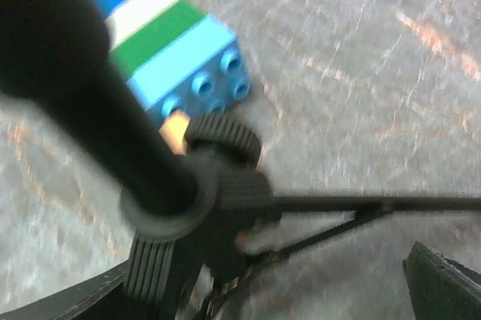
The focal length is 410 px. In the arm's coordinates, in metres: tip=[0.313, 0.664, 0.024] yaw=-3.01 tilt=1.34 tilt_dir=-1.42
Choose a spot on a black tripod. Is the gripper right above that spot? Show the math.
Black tripod: pixel (21, 27)
Going straight down, the gripper lands at: (289, 250)
Offset right in the picture ≈ -0.021 m
Offset up in the picture ≈ -0.014 m, ignoring height (the point only appears above the landing spot because of the viewpoint)
Picture right, in the arm's axes = (cos(yaw), sin(yaw)) = (cos(-3.01), sin(-3.01)) = (-0.991, -0.131)
Picture up, in the arm's axes = (-sin(yaw), cos(yaw)) = (0.131, -0.991)
Move = offset right × picture right + offset up × picture up = -0.021 × (-0.991, -0.131) + (-0.014) × (0.131, -0.991) = (0.019, 0.017) m
New position = tip + move = (0.313, 0.664) + (0.019, 0.017) = (0.332, 0.681) m
Length of the move = √(0.019² + 0.017²) = 0.025 m
Lined up (within 0.02 m)? 0.025 ≥ 0.02, so no
